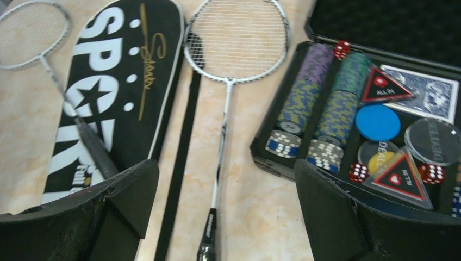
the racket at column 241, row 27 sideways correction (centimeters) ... 2.6 right
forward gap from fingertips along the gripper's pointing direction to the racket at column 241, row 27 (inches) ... 15.1
